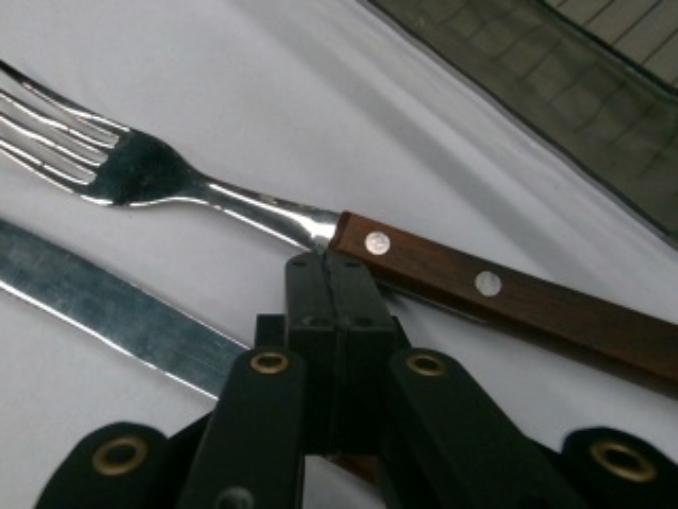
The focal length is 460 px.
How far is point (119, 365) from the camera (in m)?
0.106
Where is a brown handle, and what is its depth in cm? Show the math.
Position in the image: (638, 346)
Opposite edges: (524, 335), (544, 283)
Size in the image = √((544 − 524)² + (335 − 283)²) = 56 px
Actual size ≈ 1.3 cm
Depth = focal length × actual size ÷ size in the image = 460 × 1.3 ÷ 56 = 10.7 cm
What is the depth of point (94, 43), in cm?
14.1
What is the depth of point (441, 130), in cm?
13.1
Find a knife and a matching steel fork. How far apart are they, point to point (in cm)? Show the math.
Knife: pixel (30, 268), depth ≈ 11.4 cm
Matching steel fork: pixel (102, 160), depth ≈ 12.5 cm
Gap in the image plane ≈ 3.2 cm
Depth gap = 12.5 − 11.4 = 1.1 cm
Total distance = √(gap in the image plane² + depth gap²) = √(3.2² + 1.1²) = 3.4 cm
